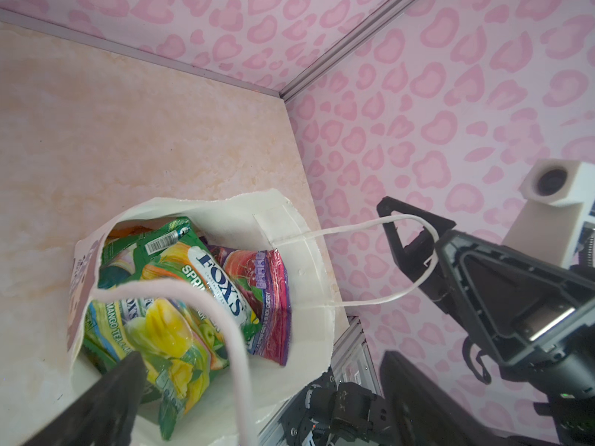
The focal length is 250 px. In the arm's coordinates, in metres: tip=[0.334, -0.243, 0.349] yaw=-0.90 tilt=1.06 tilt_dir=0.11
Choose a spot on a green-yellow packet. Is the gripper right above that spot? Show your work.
Green-yellow packet: pixel (219, 285)
Spot straight below the gripper: (122, 346)
Error right in the image ≈ 0.084 m
Error up in the image ≈ 0.052 m
Image right, in the arm's axes = (cos(yaw), sin(yaw)) = (cos(-0.90), sin(-0.90)) = (0.622, -0.783)
Image up, in the arm's axes = (-sin(yaw), cos(yaw)) = (0.783, 0.622)
Move = error right × image right + error up × image up = 0.084 × (0.622, -0.783) + 0.052 × (0.783, 0.622) = (0.093, -0.033) m
New position = tip + move = (0.334, -0.243) + (0.093, -0.033) = (0.427, -0.276) m
Distance to move = √(0.093² + (-0.033)²) = 0.099 m
Lined up (within 0.02 m)? 0.099 ≥ 0.02, so no
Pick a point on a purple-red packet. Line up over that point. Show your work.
Purple-red packet: pixel (267, 305)
Spot straight below the gripper: (122, 346)
Error right in the image ≈ 0.134 m
Error up in the image ≈ 0.033 m
Image right, in the arm's axes = (cos(yaw), sin(yaw)) = (cos(-0.90), sin(-0.90)) = (0.622, -0.783)
Image up, in the arm's axes = (-sin(yaw), cos(yaw)) = (0.783, 0.622)
Move = error right × image right + error up × image up = 0.134 × (0.622, -0.783) + 0.033 × (0.783, 0.622) = (0.109, -0.084) m
New position = tip + move = (0.334, -0.243) + (0.109, -0.084) = (0.443, -0.327) m
Distance to move = √(0.109² + (-0.084)²) = 0.138 m
Lined up before moving (within 0.02 m)? 0.138 ≥ 0.02, so no
